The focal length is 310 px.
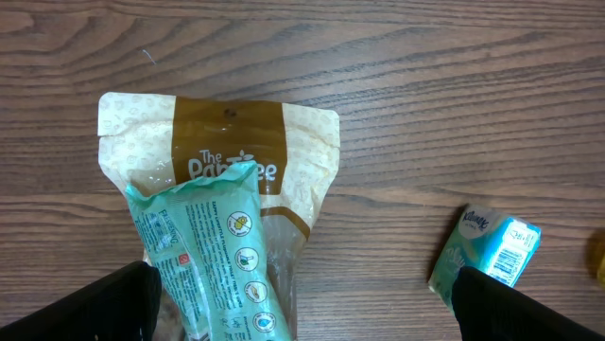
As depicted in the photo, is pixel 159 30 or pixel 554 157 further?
pixel 554 157

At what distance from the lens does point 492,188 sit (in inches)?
9.58

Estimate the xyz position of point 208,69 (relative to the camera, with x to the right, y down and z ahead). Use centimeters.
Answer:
(-6.7, -7.2, 21.7)

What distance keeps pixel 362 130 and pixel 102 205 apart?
0.644 feet

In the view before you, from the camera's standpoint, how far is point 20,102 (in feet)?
0.68

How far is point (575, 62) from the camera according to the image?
0.24m

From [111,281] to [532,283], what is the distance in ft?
1.00

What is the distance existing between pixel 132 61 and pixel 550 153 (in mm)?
326

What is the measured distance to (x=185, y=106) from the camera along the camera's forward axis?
7.59 inches

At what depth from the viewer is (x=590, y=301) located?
260 millimetres

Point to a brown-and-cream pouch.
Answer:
(227, 162)

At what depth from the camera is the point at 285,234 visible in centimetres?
20.0

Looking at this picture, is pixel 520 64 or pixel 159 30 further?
pixel 520 64

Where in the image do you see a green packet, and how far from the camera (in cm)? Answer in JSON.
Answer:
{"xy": [213, 256], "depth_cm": 16.1}

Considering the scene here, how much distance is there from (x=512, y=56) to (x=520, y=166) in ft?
0.28

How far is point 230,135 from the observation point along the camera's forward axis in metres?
0.19

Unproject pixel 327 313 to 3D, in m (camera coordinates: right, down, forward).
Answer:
(0.019, 0.111, 0.241)

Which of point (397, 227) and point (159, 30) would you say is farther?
point (397, 227)

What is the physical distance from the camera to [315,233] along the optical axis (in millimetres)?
234
